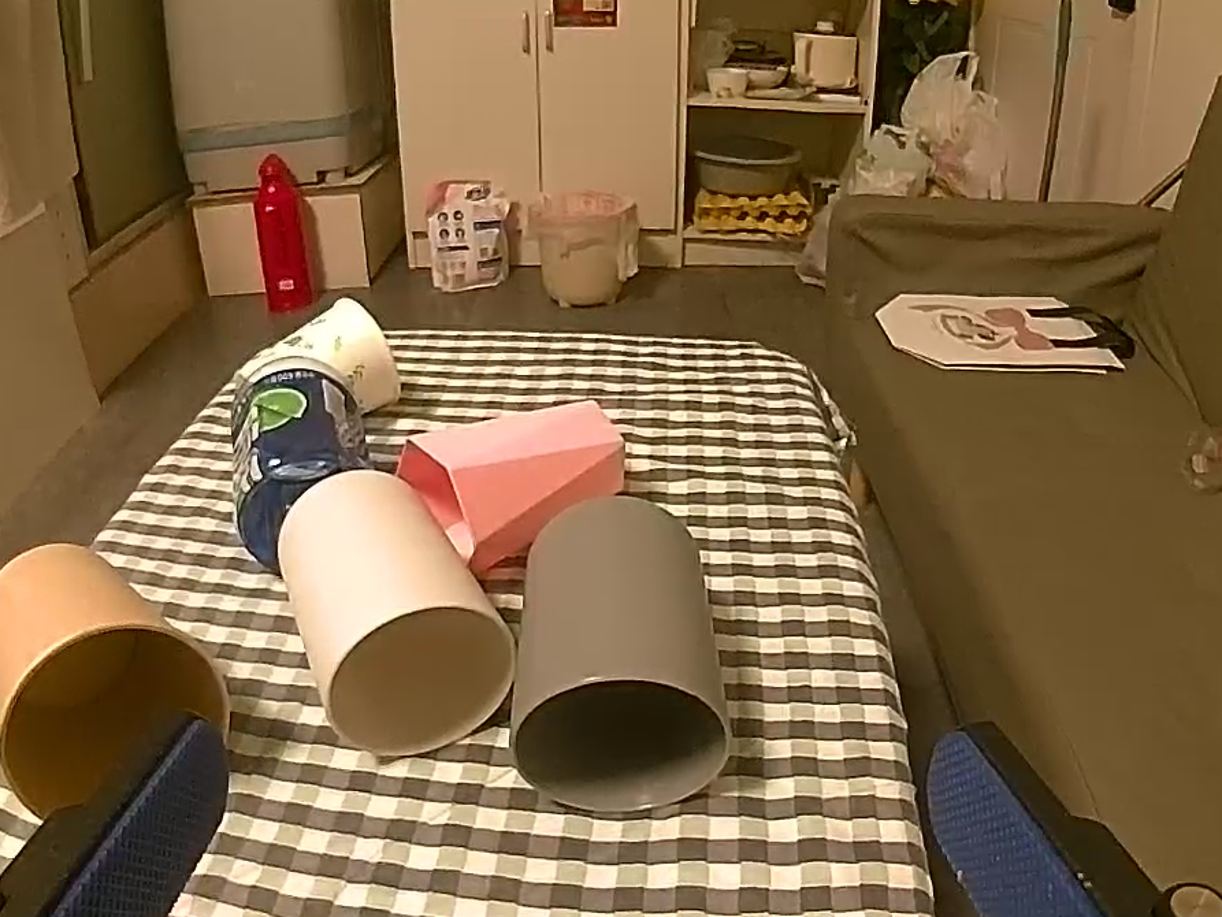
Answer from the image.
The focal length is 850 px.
Input: If a caption for this image read 'the brown paper cup near column 92, row 702 is on the left, the grey cup near column 617, row 678 is on the right', would the caption contain an error?
A. yes
B. no
Output: B. no
Input: If a vertical crop line were drawn between the grey cup near column 617, row 678 and the brown paper cup near column 92, row 702, which side, right or left, should you keep to retain the grey cup near column 617, row 678?
A. right
B. left
Output: A. right
